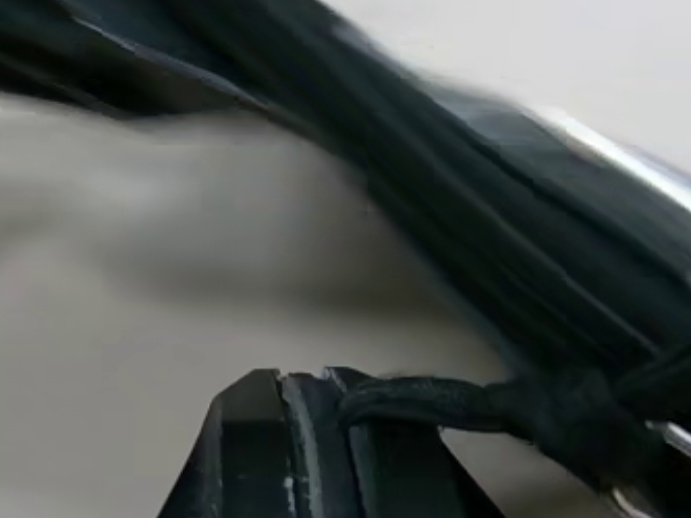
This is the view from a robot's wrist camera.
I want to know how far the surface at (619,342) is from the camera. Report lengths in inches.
3.1
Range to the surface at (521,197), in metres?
0.084
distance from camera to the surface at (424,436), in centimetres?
7.4
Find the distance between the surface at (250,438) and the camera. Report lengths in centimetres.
7.2
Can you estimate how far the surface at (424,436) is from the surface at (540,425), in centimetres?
1.2
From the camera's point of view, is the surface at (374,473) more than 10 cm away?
no
